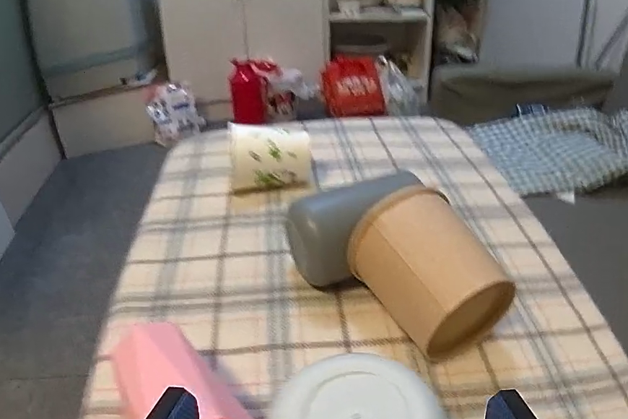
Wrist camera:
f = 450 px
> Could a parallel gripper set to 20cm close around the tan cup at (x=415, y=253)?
yep
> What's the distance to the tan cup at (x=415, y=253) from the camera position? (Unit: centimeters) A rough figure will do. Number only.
27
